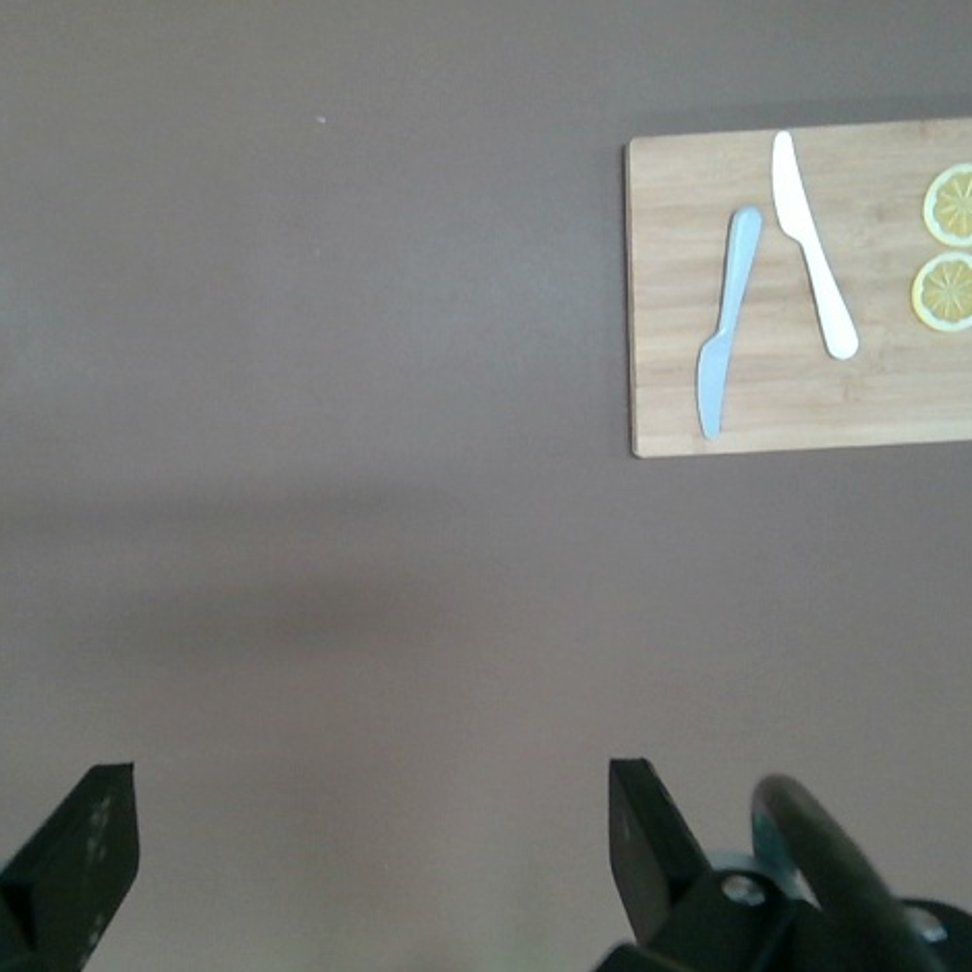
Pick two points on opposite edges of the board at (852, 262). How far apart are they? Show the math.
Actual span ~ 24.2 cm
Opposite edges: (845, 126), (863, 446)
Span in the image = sqrt((863 - 845)**2 + (446 - 126)**2) = 321 px
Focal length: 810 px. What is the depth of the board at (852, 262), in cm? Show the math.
Depth = focal length * actual span / span in the image = 810 * 24.2 / 321 = 61.1 cm
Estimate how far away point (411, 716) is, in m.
0.668
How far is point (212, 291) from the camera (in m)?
0.624
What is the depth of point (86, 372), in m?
0.634
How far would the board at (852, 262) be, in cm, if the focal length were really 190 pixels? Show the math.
Depth = focal length * actual span / span in the image = 190 * 24.2 / 321 = 14.3 cm
